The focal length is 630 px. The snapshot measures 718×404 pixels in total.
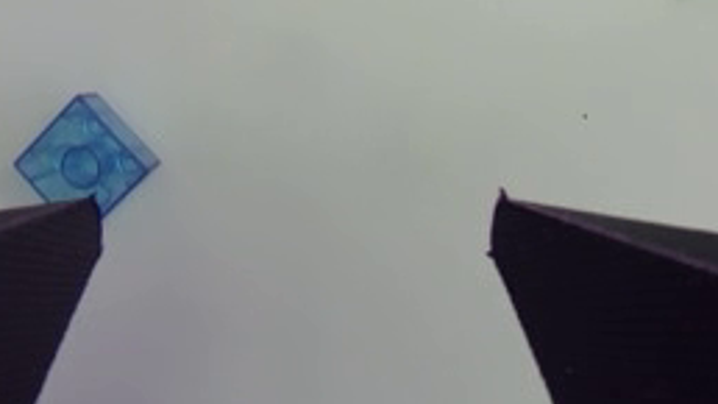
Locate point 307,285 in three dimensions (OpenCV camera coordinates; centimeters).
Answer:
(-1.6, 2.8, 20.9)

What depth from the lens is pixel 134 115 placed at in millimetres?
192

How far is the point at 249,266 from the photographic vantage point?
0.206 metres

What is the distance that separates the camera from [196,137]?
195 millimetres

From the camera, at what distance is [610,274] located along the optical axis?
0.261 ft

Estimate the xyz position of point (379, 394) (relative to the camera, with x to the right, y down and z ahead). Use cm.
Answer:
(0.8, 6.9, 22.0)

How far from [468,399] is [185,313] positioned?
10.6cm

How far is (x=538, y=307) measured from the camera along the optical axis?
10.0 centimetres

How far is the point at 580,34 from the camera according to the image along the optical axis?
201mm

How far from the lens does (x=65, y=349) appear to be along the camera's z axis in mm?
207

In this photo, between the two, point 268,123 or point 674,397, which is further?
point 268,123

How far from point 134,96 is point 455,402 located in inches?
6.10

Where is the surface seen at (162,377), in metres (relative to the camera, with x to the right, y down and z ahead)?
(-0.067, 0.065, 0.212)

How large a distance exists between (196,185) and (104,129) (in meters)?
0.037

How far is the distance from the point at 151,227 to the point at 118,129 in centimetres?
3.7

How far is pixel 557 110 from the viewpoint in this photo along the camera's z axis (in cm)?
20.6

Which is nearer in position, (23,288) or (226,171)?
(23,288)

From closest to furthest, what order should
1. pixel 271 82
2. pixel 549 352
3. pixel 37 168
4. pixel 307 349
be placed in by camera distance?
1. pixel 549 352
2. pixel 37 168
3. pixel 271 82
4. pixel 307 349

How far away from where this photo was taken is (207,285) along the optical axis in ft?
0.675

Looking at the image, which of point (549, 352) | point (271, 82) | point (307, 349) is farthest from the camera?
point (307, 349)

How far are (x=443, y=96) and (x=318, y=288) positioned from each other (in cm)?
7.5

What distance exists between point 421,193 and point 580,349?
0.397 feet

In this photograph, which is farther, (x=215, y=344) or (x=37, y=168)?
(x=215, y=344)
